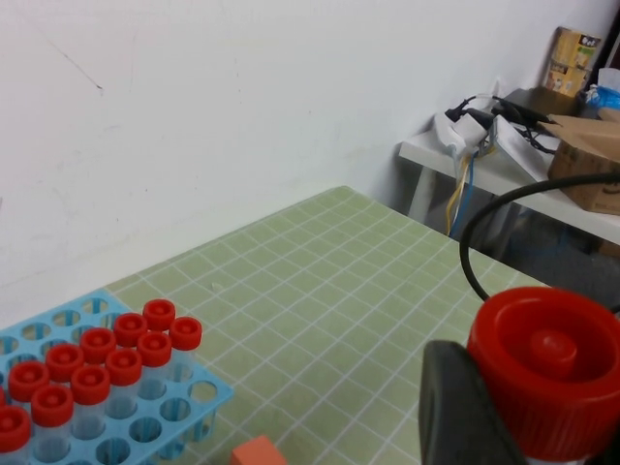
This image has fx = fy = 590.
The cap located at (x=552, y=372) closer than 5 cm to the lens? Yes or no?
no
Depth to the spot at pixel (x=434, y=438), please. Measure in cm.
7.8
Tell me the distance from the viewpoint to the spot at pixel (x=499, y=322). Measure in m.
0.114
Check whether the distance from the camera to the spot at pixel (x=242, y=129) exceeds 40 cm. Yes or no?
yes
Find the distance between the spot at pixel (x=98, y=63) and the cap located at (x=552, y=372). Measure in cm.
55.9
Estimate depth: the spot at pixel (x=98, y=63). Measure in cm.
57.0
